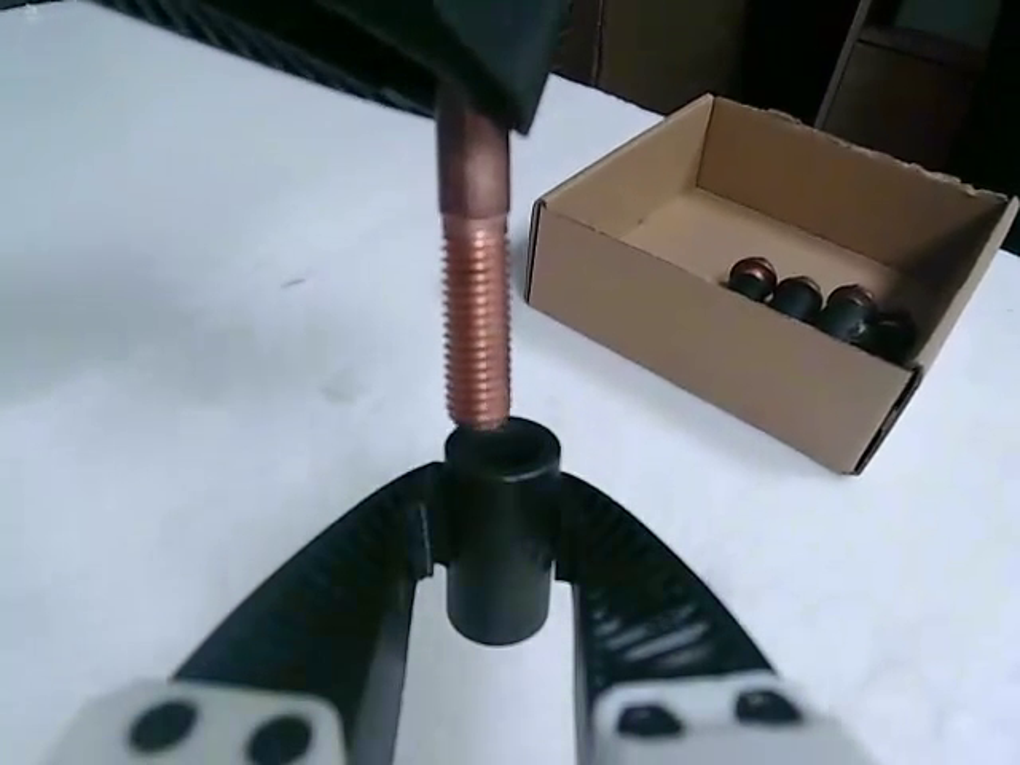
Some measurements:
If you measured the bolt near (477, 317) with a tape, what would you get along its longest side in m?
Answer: approximately 0.048 metres
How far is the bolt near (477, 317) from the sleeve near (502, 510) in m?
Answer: approximately 0.035 metres
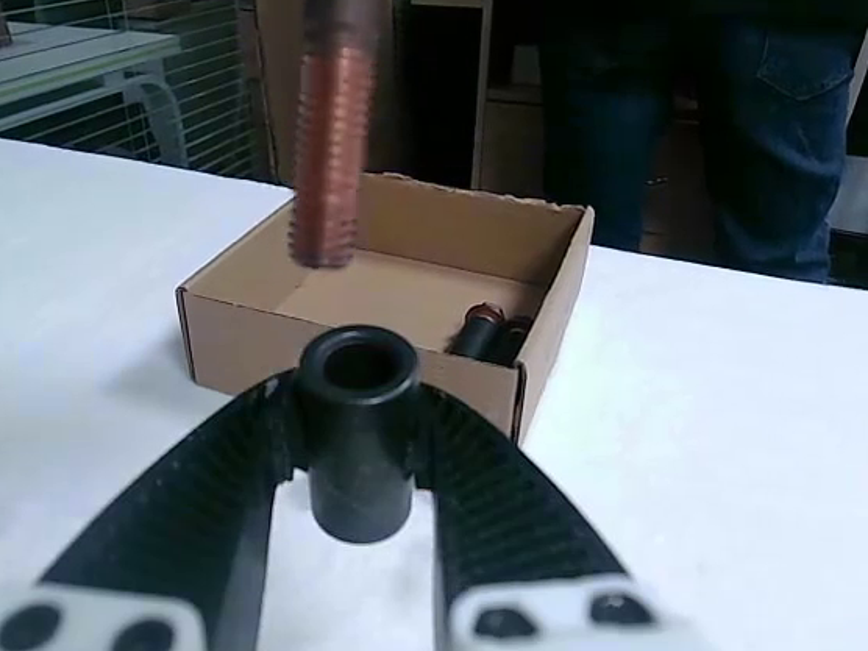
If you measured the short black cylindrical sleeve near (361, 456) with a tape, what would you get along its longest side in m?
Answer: approximately 0.043 metres
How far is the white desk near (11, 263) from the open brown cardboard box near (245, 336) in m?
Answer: approximately 0.202 metres
